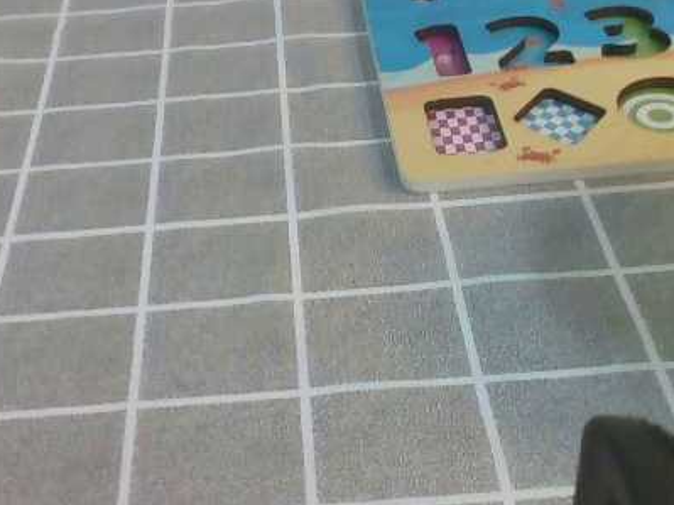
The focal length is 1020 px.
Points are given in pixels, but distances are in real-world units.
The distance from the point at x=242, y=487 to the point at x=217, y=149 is 6 inches.
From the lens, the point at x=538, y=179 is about 13 inches away.
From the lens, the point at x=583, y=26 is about 16 inches away.
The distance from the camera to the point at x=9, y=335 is 12 inches.
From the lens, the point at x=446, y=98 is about 14 inches away.
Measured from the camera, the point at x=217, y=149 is 14 inches away.
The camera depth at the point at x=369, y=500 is 10 inches.
